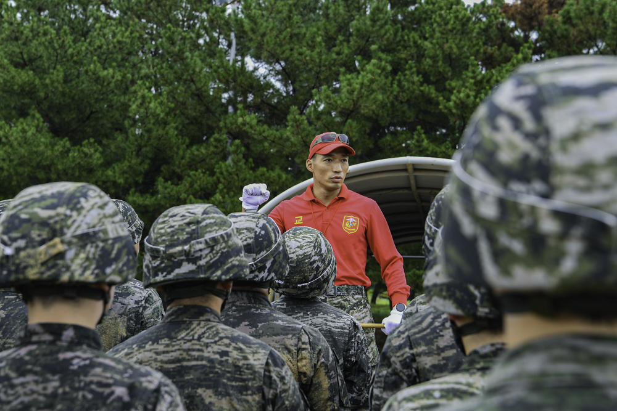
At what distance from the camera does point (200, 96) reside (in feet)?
46.2

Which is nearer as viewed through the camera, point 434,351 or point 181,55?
point 434,351

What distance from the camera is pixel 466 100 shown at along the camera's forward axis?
39.3 feet

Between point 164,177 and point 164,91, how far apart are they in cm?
198

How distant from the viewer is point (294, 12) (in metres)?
14.6

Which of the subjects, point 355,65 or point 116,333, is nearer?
point 116,333

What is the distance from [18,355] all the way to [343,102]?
1114 centimetres

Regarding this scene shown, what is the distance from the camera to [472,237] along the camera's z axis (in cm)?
102

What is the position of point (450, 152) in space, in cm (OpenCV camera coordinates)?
(298, -111, 1239)

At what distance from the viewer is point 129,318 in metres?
4.04

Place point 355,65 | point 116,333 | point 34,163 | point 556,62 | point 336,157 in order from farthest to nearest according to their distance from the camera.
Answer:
point 355,65 > point 34,163 > point 336,157 > point 116,333 > point 556,62

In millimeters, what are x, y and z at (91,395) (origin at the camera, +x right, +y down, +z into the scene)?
(-612, 536, 1667)

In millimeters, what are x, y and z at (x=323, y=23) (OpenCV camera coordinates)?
(366, -4423, 14312)

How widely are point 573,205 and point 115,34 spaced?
1436cm

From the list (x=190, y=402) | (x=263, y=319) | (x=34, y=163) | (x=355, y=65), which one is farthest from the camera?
(x=355, y=65)

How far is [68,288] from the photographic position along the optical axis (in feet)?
5.87

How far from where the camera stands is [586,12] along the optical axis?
1295 centimetres

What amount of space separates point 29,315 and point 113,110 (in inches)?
503

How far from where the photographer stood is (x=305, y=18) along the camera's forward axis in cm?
1653

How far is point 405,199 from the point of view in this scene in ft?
26.7

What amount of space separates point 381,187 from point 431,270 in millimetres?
5622

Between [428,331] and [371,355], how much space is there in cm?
295
